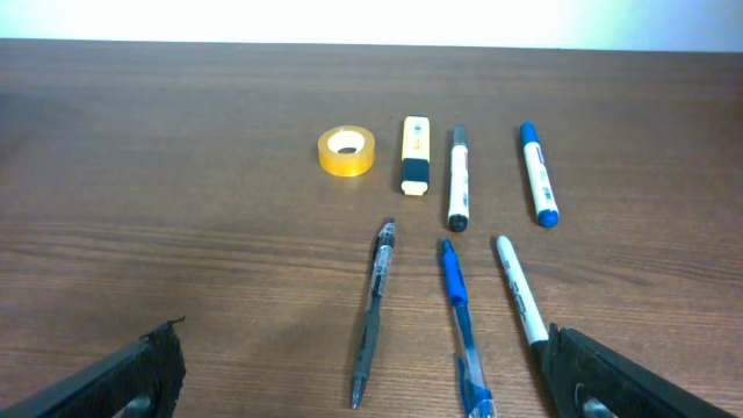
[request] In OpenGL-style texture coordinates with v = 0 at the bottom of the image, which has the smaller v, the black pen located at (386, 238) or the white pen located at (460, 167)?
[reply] The black pen.
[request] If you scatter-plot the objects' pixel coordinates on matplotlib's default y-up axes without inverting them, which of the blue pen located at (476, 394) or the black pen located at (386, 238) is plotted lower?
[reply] The black pen.
